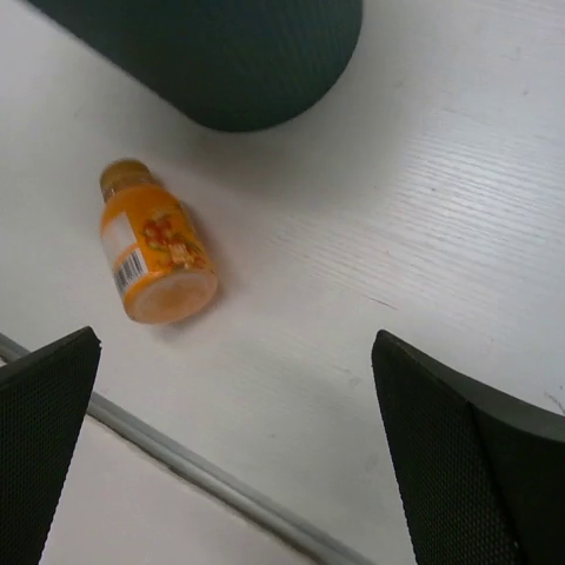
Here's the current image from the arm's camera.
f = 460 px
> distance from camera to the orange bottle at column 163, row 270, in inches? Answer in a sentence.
The z-distance from the camera to the orange bottle at column 163, row 270 is 11 inches.
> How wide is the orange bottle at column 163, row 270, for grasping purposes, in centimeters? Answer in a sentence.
The width of the orange bottle at column 163, row 270 is 6 centimeters.
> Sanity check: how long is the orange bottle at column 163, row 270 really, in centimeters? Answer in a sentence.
Physically, the orange bottle at column 163, row 270 is about 12 centimeters in length.
